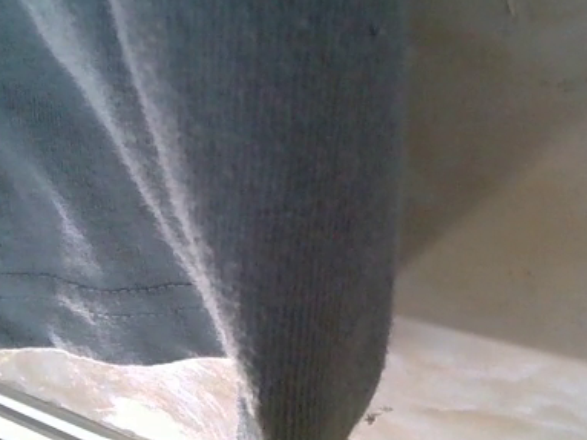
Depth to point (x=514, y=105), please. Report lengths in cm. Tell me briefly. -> Approximately 7.9 cm.
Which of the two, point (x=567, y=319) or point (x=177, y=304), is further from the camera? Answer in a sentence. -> The more distant is point (x=177, y=304).
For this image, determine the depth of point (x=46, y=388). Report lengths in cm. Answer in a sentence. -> It's about 19.9 cm away.
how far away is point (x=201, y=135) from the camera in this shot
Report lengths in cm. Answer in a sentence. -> Its depth is about 7.7 cm.
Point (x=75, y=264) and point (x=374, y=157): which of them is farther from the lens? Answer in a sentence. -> Point (x=75, y=264) is further away.
